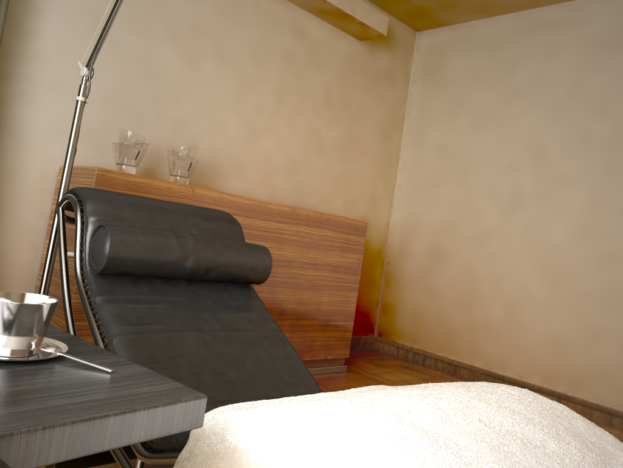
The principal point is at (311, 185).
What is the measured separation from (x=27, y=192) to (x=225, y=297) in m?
1.23

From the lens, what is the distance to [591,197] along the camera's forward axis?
123 inches

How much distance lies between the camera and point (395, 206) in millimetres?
4115

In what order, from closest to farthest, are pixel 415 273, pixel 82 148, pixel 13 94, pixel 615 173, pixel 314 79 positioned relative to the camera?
pixel 13 94
pixel 82 148
pixel 615 173
pixel 314 79
pixel 415 273

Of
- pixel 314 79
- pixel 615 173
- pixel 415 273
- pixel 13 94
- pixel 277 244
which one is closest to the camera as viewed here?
pixel 13 94

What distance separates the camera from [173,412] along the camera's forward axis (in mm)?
688

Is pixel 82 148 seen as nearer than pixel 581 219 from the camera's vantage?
Yes

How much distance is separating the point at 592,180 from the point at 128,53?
2.66 metres

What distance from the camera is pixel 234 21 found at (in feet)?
10.0

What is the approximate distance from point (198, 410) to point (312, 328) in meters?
2.30

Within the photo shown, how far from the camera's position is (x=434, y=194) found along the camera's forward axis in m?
3.89

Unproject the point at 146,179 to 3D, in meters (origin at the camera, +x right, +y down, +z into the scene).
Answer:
(-0.69, -0.03, 2.25)

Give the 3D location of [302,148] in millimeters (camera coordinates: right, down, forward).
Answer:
(-57, -239, 3460)

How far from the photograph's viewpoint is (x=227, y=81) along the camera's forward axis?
3.05 meters

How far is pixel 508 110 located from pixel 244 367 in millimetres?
2807

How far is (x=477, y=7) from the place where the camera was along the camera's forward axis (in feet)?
12.1

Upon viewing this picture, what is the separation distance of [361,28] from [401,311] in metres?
2.01

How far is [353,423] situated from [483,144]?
10.5 feet

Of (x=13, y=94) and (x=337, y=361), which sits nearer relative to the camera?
(x=13, y=94)

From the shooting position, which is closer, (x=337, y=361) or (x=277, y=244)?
(x=277, y=244)

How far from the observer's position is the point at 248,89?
3.15 meters

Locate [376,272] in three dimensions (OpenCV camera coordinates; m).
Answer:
(0.48, 0.65, 4.02)

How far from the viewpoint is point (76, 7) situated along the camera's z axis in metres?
2.46
